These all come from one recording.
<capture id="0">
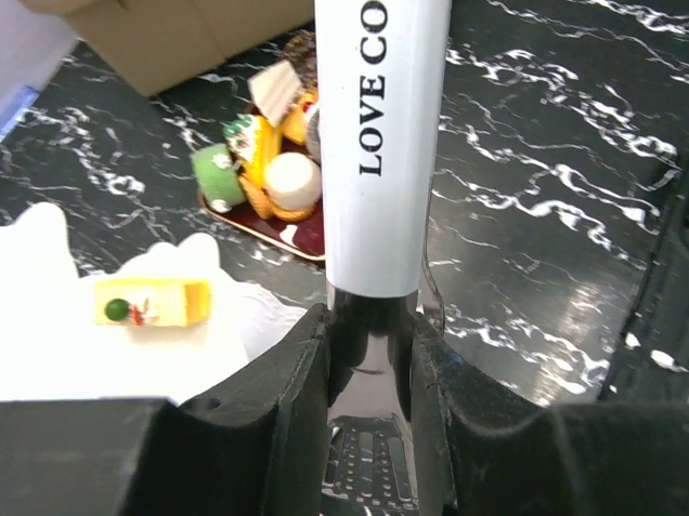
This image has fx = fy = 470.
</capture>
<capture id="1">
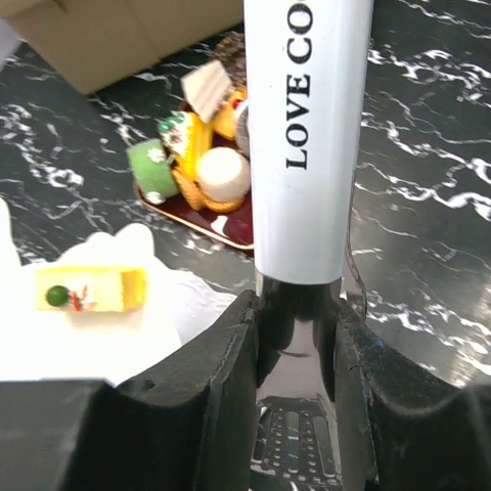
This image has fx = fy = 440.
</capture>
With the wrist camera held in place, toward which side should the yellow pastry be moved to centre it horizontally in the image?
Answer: Right.
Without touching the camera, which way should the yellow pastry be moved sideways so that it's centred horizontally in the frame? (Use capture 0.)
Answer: Right.
